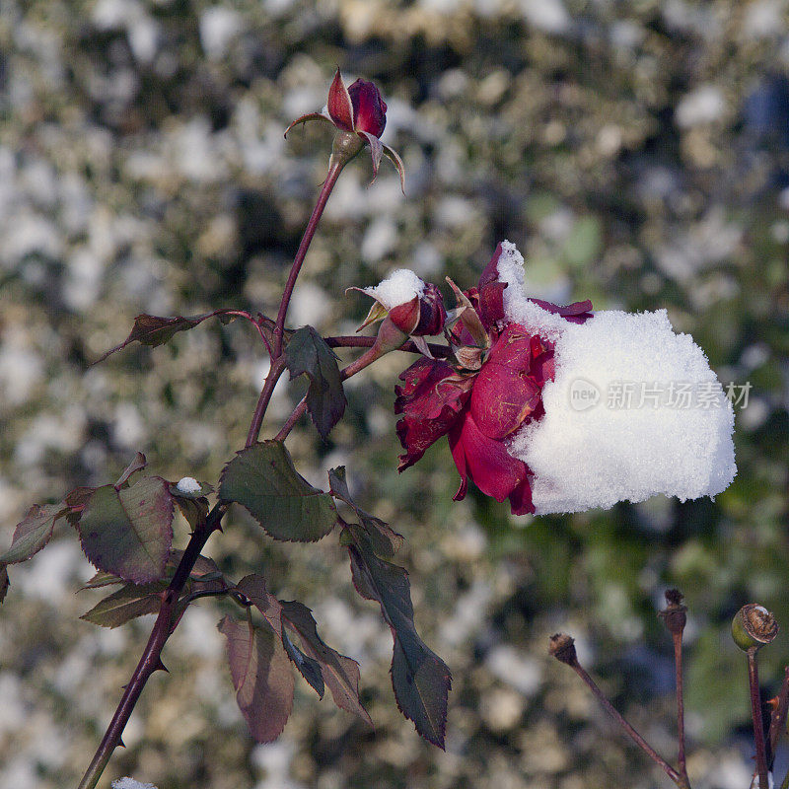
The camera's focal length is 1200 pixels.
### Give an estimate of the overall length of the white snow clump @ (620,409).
7.9 cm

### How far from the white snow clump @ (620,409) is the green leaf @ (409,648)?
8.1 cm

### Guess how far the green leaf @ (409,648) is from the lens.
30.7 cm

